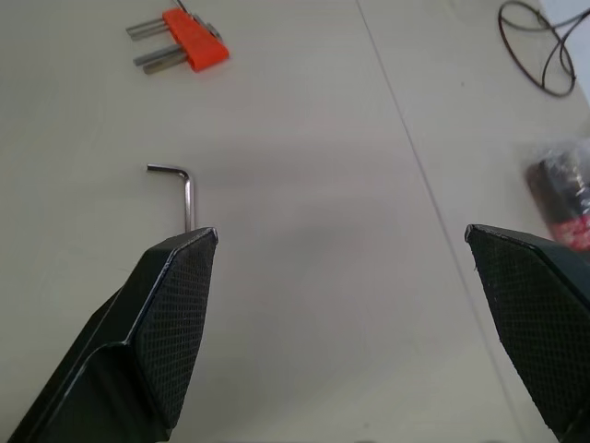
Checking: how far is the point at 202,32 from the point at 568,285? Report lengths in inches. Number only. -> 11.1
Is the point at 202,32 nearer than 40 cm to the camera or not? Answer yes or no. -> yes
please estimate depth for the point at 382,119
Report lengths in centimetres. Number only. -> 33.9
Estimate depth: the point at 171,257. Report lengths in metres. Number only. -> 0.074
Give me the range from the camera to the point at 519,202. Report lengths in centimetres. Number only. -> 40.5
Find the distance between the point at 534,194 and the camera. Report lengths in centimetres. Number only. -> 42.1
